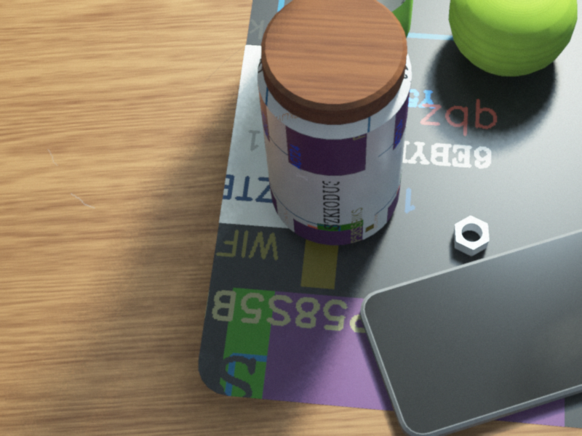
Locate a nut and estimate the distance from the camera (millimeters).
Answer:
(475, 227), 562 millimeters

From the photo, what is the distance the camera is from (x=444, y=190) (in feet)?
1.894

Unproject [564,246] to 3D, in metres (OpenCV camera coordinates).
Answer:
(0.135, 0.014, 0.552)

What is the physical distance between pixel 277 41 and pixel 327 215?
0.327 feet

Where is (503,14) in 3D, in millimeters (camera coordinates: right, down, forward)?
(106, -102, 558)

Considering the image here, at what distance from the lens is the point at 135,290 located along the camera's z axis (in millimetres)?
559

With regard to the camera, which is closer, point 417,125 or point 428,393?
point 428,393

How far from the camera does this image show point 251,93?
23.96 inches

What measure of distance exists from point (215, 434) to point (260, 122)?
6.76 inches

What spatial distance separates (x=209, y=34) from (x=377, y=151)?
180 millimetres

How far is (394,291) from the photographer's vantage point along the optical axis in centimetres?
54.4

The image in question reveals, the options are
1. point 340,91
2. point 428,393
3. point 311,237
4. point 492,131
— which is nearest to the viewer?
point 340,91

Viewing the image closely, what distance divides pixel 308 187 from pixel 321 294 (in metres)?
0.068

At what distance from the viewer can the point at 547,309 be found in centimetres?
53.7

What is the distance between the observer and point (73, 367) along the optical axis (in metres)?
0.542

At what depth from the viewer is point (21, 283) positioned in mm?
563

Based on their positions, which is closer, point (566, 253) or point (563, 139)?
point (566, 253)

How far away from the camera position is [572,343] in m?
0.529
